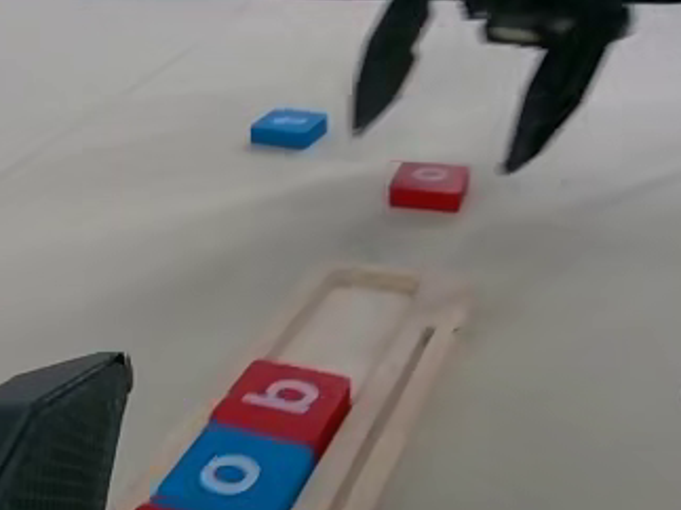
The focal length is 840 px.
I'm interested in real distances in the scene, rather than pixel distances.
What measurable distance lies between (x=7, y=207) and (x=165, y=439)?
20.3 cm

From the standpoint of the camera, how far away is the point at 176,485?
0.671ft

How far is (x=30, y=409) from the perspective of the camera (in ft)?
0.24

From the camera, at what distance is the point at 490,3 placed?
33.4 cm

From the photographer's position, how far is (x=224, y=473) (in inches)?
8.18

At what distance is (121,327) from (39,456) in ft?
0.76

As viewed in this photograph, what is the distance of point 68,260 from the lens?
13.59 inches

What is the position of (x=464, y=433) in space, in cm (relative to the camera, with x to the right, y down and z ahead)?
(3.7, 5.3, 24.2)

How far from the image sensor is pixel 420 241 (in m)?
0.35

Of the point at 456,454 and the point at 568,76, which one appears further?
the point at 568,76

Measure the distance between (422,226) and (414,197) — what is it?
0.61 inches

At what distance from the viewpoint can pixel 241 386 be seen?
9.37 inches

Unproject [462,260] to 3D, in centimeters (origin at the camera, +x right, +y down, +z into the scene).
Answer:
(4.9, 0.3, 33.4)

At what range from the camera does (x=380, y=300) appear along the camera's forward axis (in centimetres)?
30.2

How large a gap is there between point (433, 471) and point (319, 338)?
0.229 feet

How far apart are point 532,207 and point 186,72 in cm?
29.6

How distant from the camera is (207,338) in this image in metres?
0.29

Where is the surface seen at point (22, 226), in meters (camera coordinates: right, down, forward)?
(-0.142, -0.012, 0.376)

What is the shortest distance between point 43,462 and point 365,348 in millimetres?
204
